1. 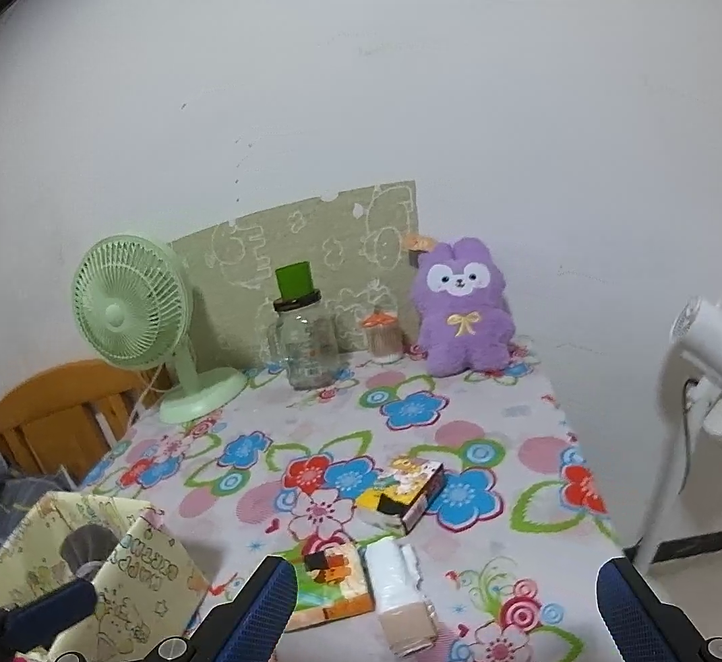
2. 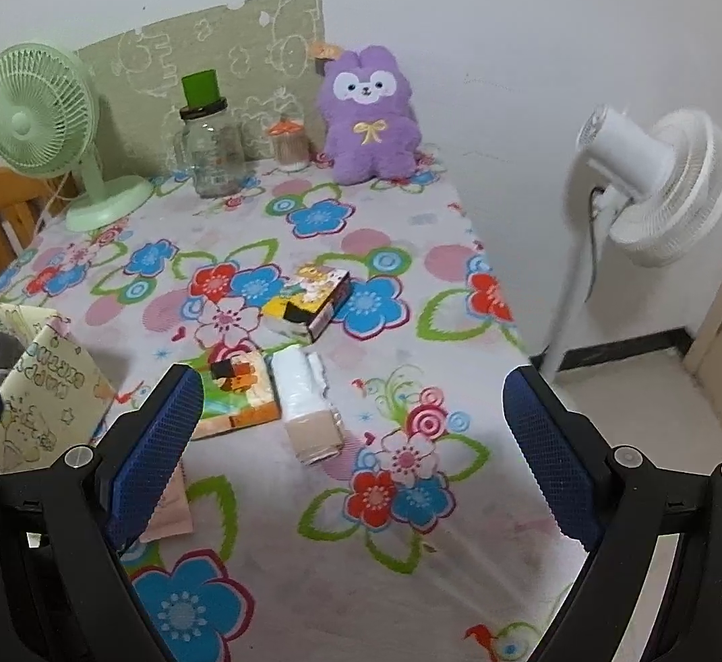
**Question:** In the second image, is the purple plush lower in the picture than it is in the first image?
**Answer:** no

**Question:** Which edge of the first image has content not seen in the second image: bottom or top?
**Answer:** top

